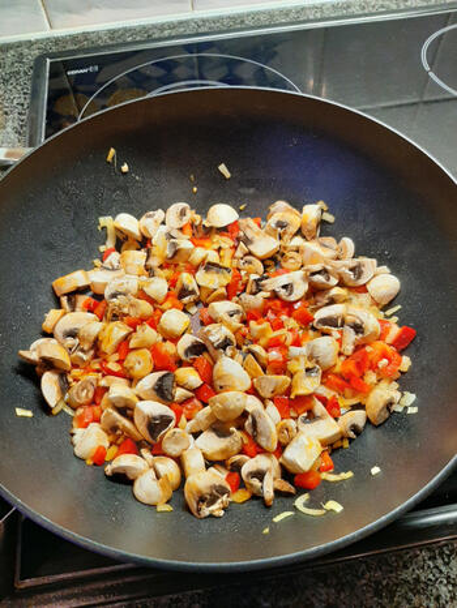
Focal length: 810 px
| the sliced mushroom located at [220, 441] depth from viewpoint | 55 centimetres |
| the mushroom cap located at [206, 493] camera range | 52 centimetres |
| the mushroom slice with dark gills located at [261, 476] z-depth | 54 centimetres |
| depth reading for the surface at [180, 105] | 64 centimetres |
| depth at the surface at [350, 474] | 55 centimetres |
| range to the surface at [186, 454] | 55 centimetres |
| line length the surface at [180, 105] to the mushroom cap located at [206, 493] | 31 centimetres |
